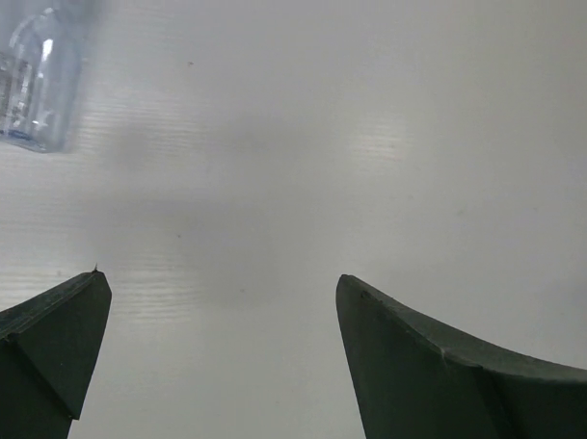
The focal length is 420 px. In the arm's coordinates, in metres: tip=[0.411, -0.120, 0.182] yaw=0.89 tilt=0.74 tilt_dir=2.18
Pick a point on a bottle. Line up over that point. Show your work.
Bottle: at (34, 29)
Where the gripper would land: (175, 218)
Gap right in the image ≈ -0.080 m
Gap up in the image ≈ 0.114 m
Image right, in the arm's axes = (cos(yaw), sin(yaw)) = (cos(0.89), sin(0.89)) = (0.629, 0.777)
Image up, in the arm's axes = (-sin(yaw), cos(yaw)) = (-0.777, 0.629)
Move = gap right × image right + gap up × image up = -0.080 × (0.629, 0.777) + 0.114 × (-0.777, 0.629) = (-0.139, 0.010) m
Goal = tip + move = (0.411, -0.120) + (-0.139, 0.010) = (0.272, -0.110) m
Distance to move = √((-0.139)² + 0.010²) = 0.139 m
Lined up before the move (within 0.02 m)? 0.139 ≥ 0.02, so no
